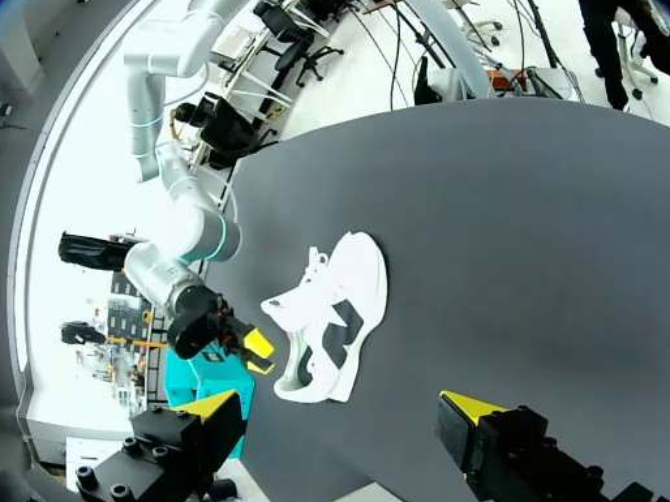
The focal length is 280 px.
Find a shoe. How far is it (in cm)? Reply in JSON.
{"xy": [330, 314], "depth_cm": 40.3}
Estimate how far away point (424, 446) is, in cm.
34.0
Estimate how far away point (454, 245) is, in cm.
36.5
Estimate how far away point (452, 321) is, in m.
0.351
